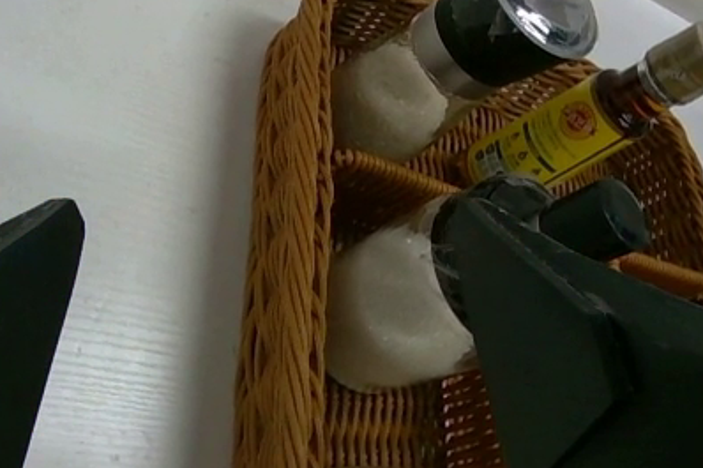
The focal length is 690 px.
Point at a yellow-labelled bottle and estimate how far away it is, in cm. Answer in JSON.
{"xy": [594, 119], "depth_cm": 32.3}
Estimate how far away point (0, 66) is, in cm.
29.7
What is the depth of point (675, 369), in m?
0.063
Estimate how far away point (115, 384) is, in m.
0.261
